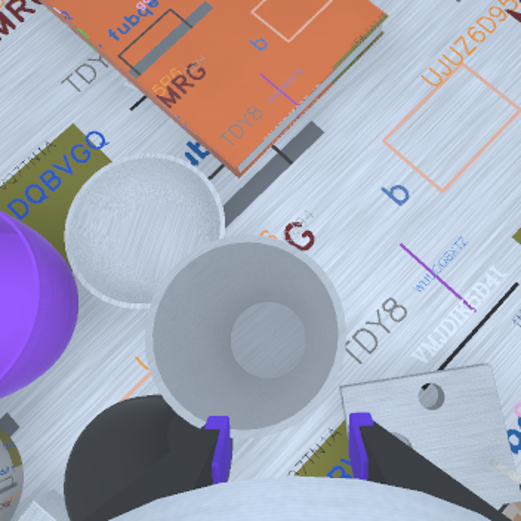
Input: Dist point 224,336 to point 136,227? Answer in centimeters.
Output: 9.6 cm
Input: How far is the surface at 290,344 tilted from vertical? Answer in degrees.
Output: 90 deg
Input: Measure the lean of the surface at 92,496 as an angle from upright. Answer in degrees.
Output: 5 deg
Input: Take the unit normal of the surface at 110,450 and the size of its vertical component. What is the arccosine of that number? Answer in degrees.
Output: 83 deg
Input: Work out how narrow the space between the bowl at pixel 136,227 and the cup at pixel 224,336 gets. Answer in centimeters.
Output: 1.9 cm
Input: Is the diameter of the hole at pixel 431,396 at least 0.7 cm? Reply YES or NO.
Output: YES
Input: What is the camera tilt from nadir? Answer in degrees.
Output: 13 deg
